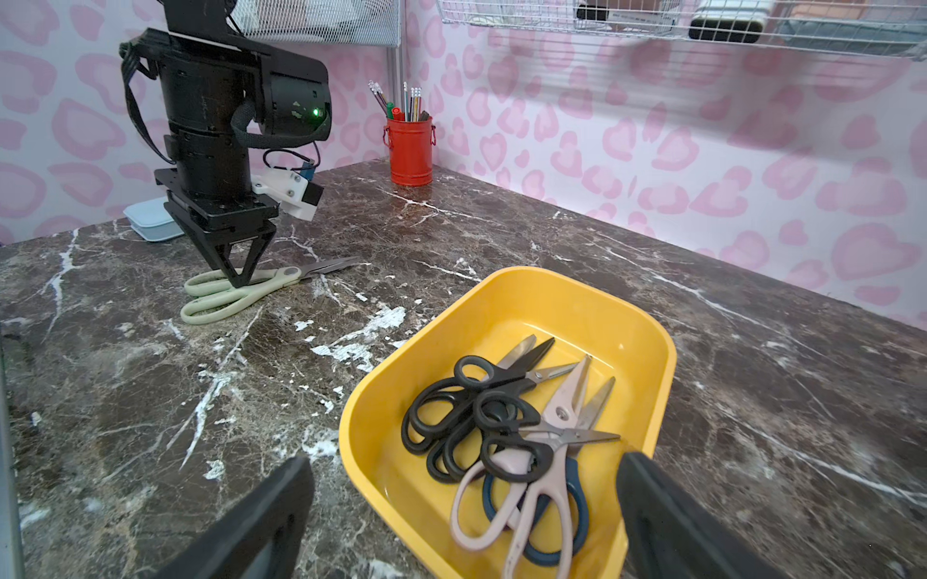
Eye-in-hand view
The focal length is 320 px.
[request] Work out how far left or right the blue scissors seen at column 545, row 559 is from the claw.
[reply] 5 cm to the right
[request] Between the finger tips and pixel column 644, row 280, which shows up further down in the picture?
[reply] the finger tips
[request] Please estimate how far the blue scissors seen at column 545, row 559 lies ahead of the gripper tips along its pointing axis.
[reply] about 4 cm
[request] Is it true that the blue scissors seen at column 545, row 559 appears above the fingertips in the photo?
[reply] no
